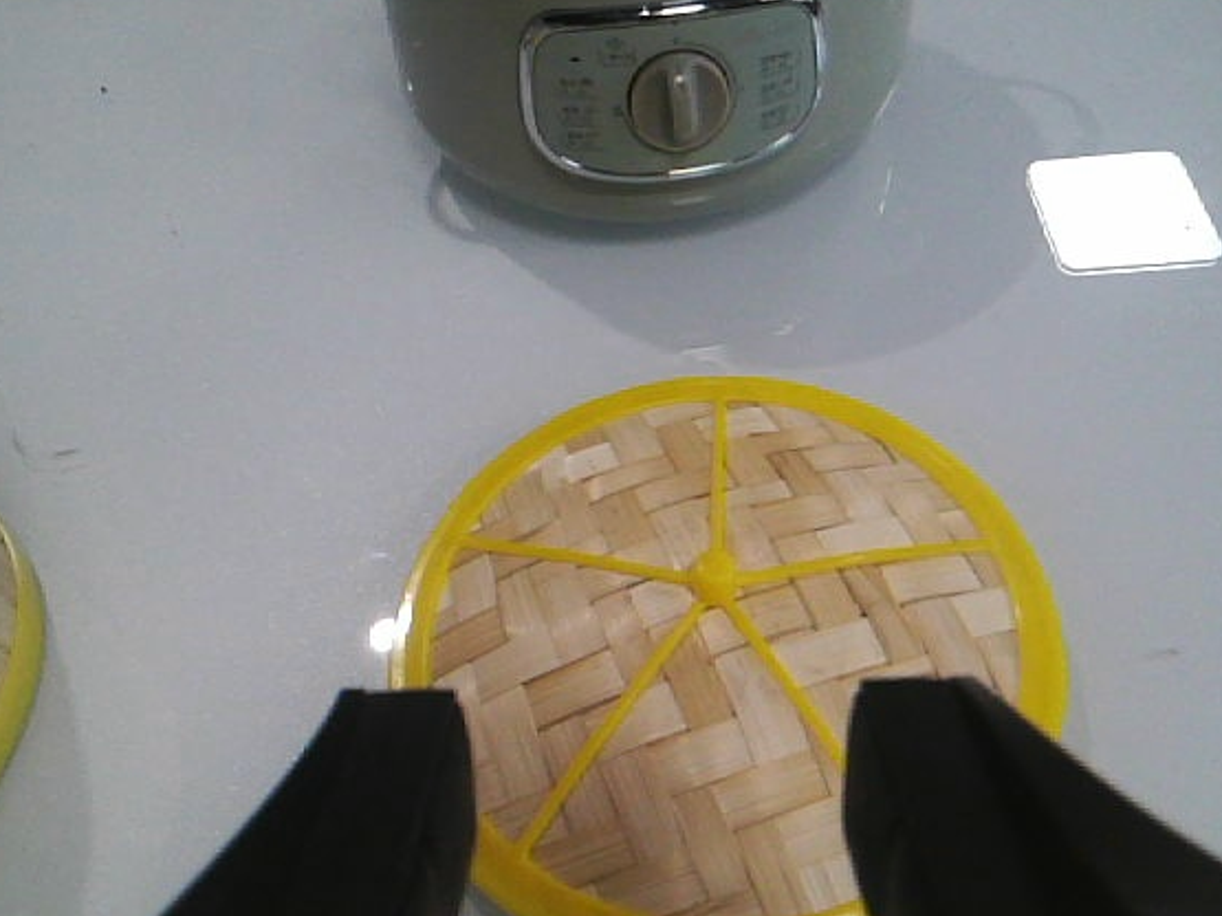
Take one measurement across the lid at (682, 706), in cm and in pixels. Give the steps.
True size ≈ 22.1 cm
Opposite edges: (508, 913), (915, 430)
Apparent size = √((915 - 508)² + (913 - 430)²) = 632 px
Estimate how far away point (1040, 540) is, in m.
0.400
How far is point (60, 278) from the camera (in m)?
0.517
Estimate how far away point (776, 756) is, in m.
0.327
